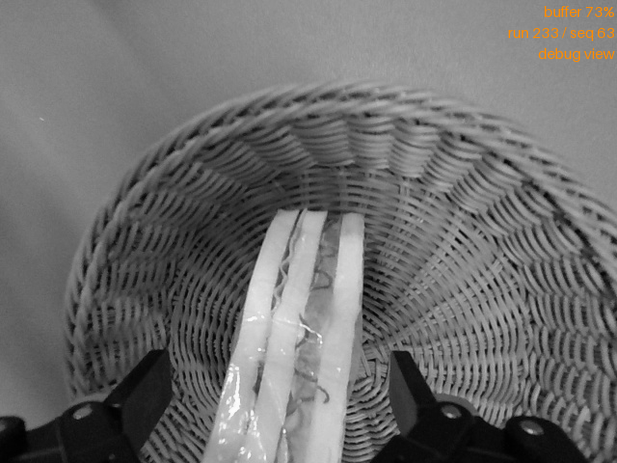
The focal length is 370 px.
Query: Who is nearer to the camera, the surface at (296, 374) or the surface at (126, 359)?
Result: surface at (296, 374)
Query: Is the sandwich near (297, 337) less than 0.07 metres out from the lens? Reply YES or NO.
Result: NO
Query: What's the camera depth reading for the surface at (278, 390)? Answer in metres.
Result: 0.145
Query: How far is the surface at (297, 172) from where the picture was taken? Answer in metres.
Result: 0.203
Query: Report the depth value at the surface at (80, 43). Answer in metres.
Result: 0.216
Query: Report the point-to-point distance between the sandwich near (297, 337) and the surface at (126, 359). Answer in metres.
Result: 0.125
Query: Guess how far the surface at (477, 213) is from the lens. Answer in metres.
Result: 0.195
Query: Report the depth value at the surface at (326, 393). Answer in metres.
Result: 0.144
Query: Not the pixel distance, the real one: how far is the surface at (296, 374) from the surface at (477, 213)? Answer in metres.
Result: 0.123
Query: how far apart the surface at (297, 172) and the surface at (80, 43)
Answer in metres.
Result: 0.149
